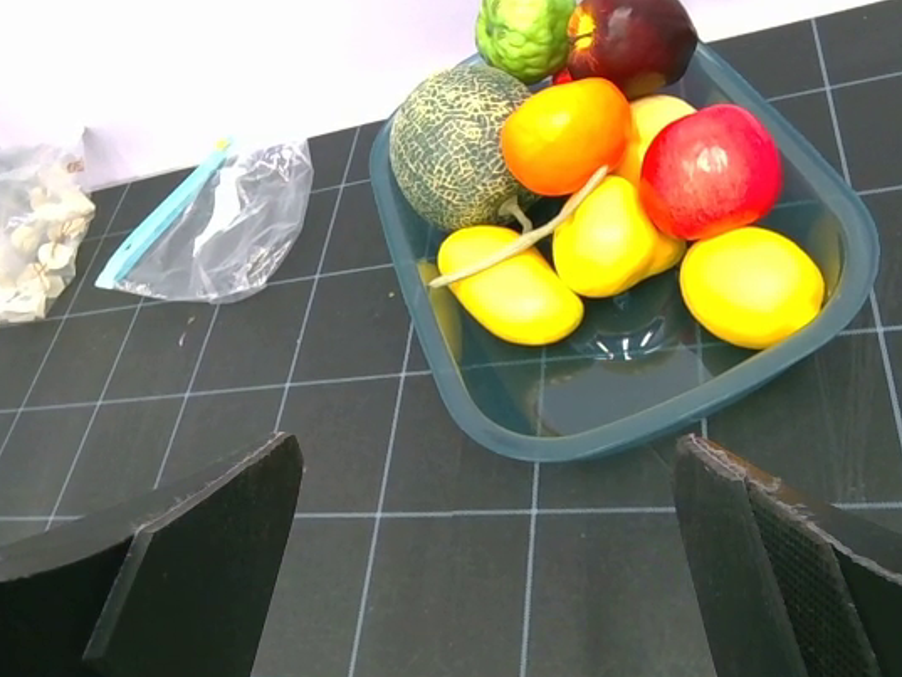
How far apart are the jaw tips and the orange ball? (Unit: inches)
11.3
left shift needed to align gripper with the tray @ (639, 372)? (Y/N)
N
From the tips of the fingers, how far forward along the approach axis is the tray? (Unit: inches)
7.7
